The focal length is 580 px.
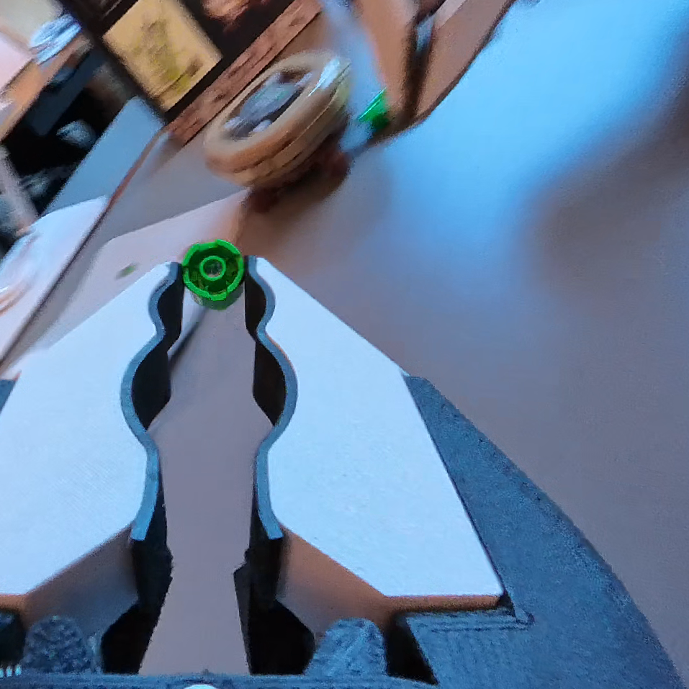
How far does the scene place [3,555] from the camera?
0.062 metres

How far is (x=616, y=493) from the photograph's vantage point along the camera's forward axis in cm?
19.4

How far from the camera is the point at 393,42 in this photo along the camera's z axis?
0.576 ft

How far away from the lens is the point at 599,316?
0.231 metres

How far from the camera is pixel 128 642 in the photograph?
9.05 inches

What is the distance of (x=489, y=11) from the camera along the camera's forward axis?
17.6 centimetres

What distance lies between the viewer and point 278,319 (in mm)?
109
